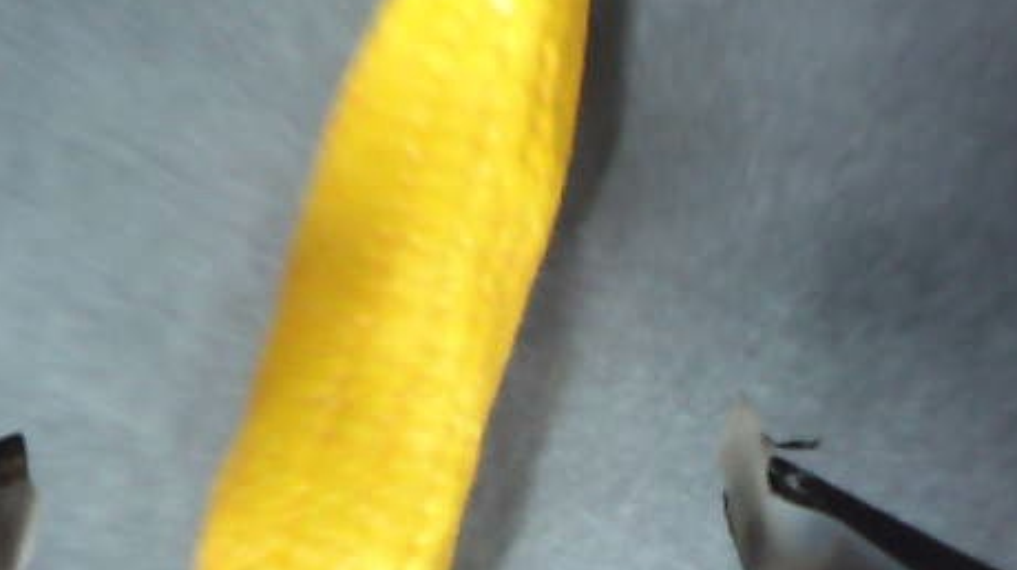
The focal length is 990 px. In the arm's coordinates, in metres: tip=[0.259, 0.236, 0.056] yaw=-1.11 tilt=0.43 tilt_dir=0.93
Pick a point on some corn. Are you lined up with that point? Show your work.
Corn: pixel (343, 482)
Going straight down, the gripper lands at: (404, 448)
Error right in the picture ≈ -0.009 m
Error up in the picture ≈ -0.004 m
Picture right, in the arm's axes = (cos(yaw), sin(yaw)) = (cos(-1.11), sin(-1.11)) = (0.445, -0.896)
Picture up, in the arm's axes = (-sin(yaw), cos(yaw)) = (0.896, 0.445)
Move = error right * picture right + error up * picture up = -0.009 * (0.445, -0.896) + (-0.004) * (0.896, 0.445) = (-0.008, 0.006) m
New position = tip + move = (0.259, 0.236) + (-0.008, 0.006) = (0.251, 0.242) m
Distance to move = sqrt((-0.008)^2 + 0.006^2) = 0.010 m
Lined up (within 0.02 m)? 0.010 < 0.02, so yes
